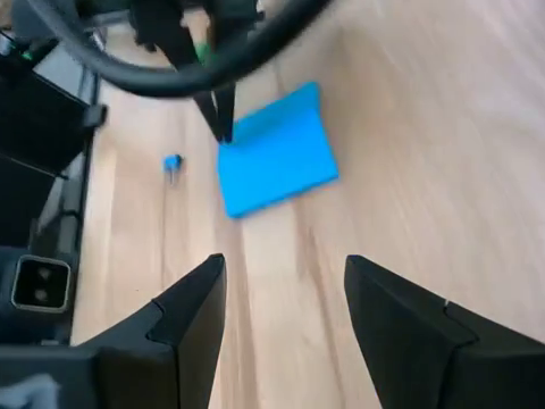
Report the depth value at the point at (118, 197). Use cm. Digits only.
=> 33.0
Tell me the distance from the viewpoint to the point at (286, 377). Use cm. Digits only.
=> 18.8
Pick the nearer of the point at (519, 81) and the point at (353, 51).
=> point at (519, 81)
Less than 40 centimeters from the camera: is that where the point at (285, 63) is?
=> Yes
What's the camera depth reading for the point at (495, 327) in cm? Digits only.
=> 6.6
